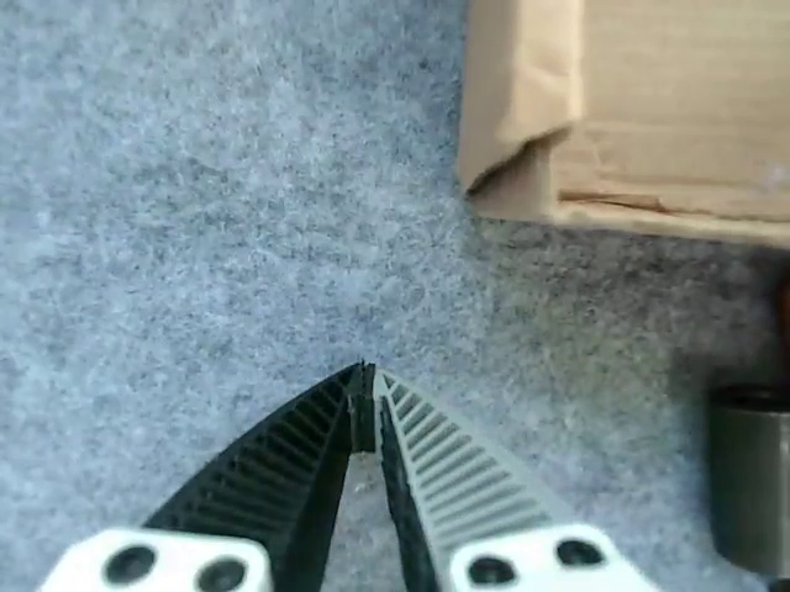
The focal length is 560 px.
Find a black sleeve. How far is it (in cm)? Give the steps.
Position in the image: (749, 481)
Endpoints: (748, 384), (748, 569)
Size in the image = 569 - 384 = 185 px
Physical size ≈ 3.6 cm
Distance from the camera = focal length · physical size / size in the image = 560 · 3.6 / 185 = 10.9 cm
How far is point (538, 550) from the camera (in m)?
0.072
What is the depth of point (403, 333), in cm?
11.9
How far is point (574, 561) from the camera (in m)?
0.072
